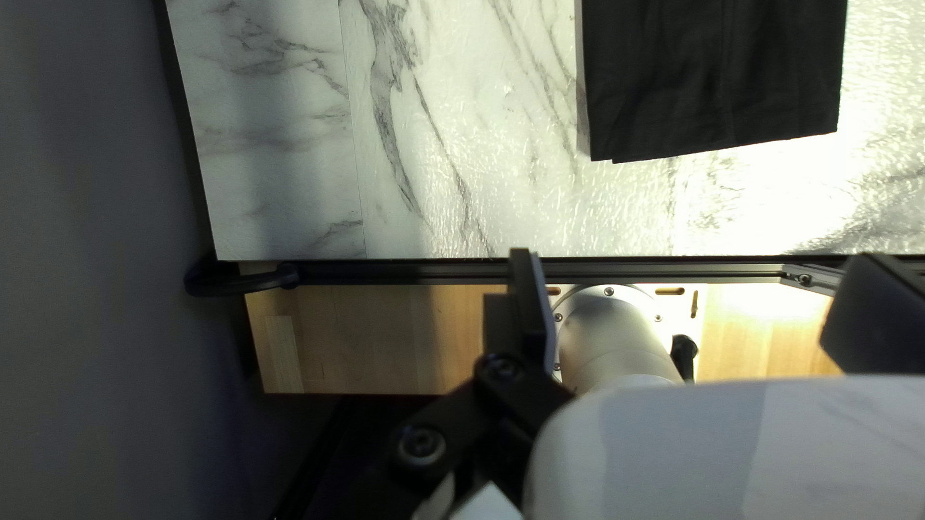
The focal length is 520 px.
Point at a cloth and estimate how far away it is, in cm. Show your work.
Position in the image: (714, 71)
Opposite edges: (585, 81), (840, 81)
Size in pixels = 840 − 585 = 255 px
True size ≈ 20.2 cm
Depth = focal length × true size / size in pixels = 520 × 20.2 / 255 = 41.2 cm
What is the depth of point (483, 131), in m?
0.471
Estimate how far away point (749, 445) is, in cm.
6.8
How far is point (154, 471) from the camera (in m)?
0.483
